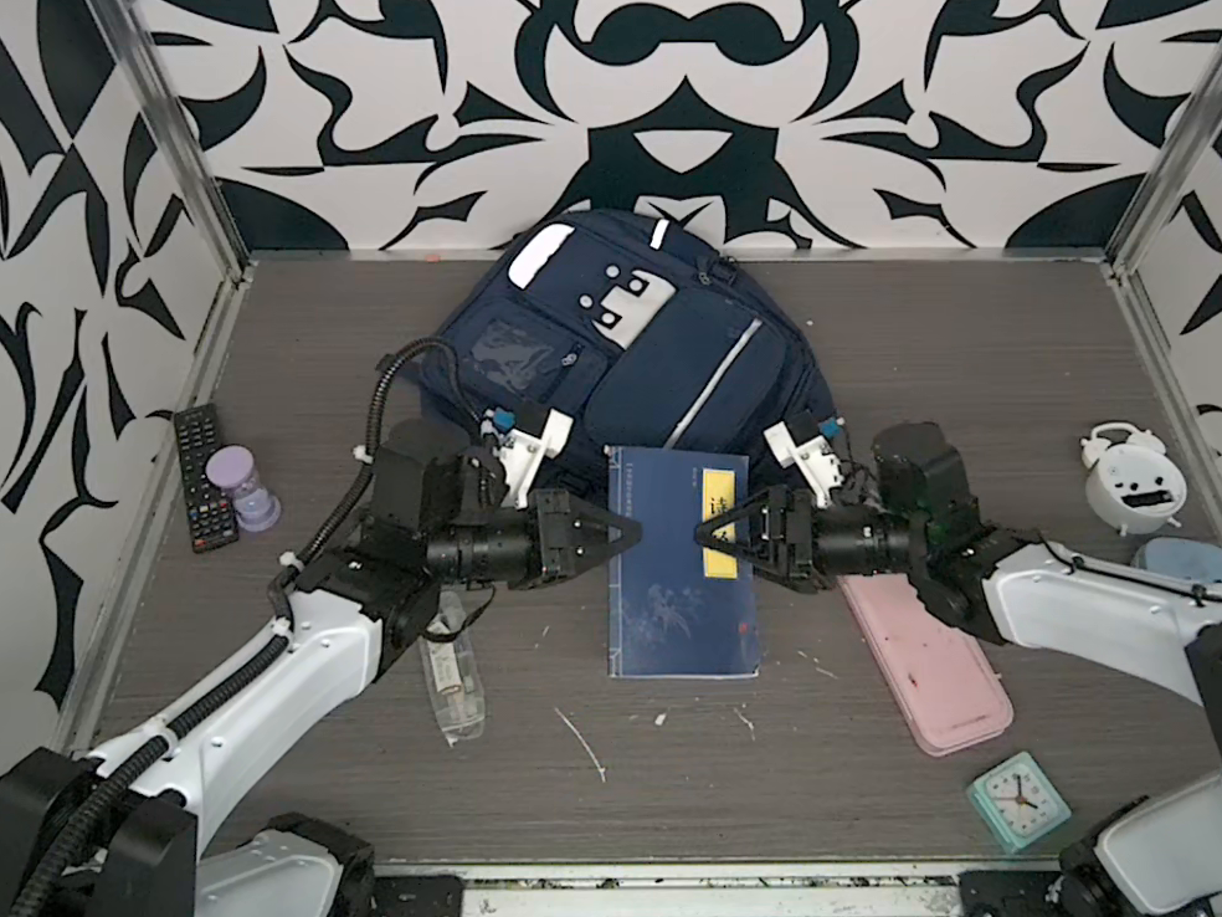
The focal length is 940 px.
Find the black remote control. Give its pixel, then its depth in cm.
(210, 510), 98.4 cm
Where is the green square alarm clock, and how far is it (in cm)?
(1022, 805), 79.8 cm
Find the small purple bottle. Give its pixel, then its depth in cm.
(231, 467), 92.3 cm
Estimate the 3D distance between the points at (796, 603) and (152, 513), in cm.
71.4
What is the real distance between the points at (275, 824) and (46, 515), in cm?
43.8
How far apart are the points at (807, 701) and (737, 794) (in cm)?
10.8
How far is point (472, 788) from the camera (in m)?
0.84
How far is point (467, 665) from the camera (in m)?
0.89
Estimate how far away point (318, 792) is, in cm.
84.3
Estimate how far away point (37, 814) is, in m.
0.42
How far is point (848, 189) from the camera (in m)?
1.22
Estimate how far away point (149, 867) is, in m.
0.41
